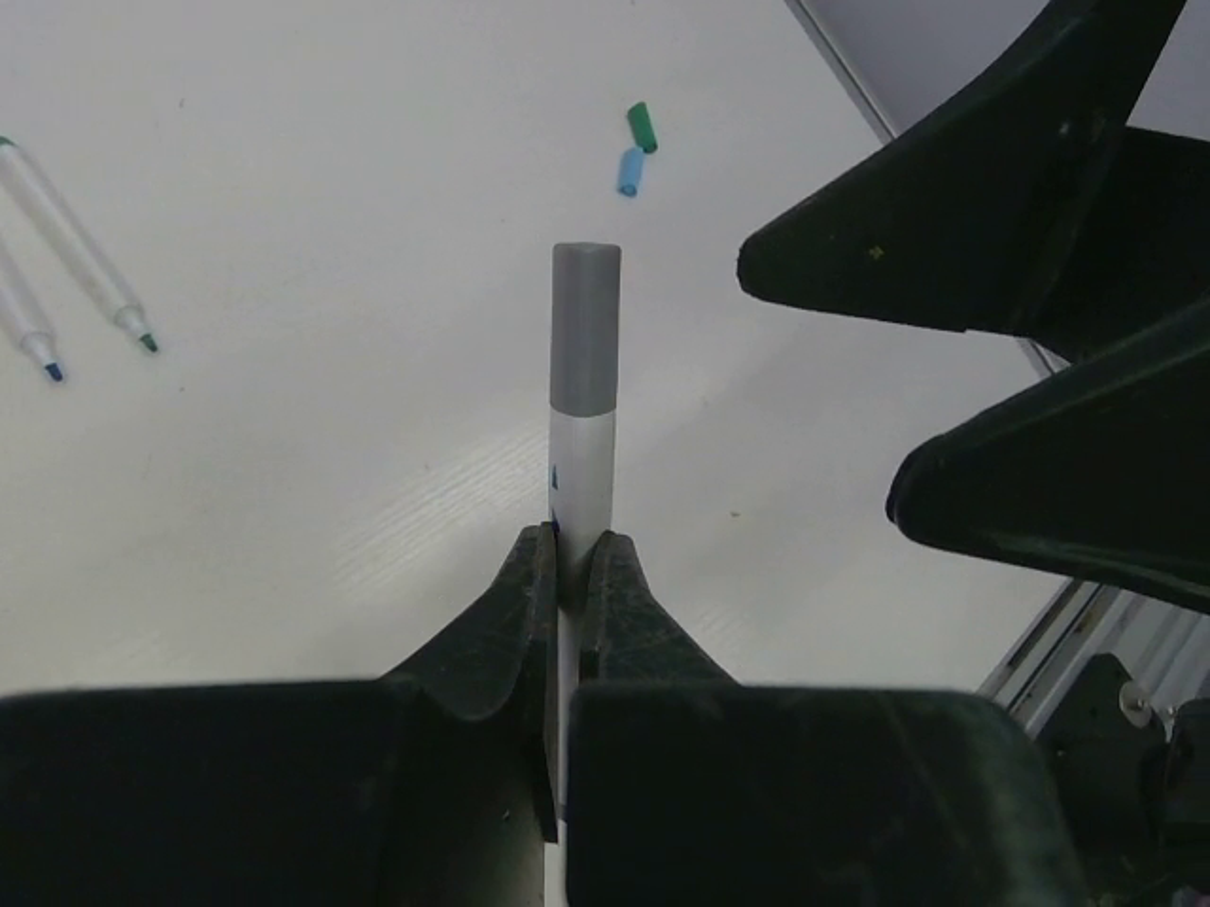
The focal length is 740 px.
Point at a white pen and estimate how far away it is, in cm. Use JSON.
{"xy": [583, 475], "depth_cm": 13.0}
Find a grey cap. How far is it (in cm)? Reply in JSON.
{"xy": [587, 350], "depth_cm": 12.4}
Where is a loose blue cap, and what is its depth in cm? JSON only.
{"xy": [632, 172], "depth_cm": 45.2}
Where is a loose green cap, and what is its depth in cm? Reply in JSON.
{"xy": [645, 127], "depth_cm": 46.6}
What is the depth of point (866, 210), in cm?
16.3
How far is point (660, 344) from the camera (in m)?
0.43
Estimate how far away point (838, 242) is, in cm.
16.6
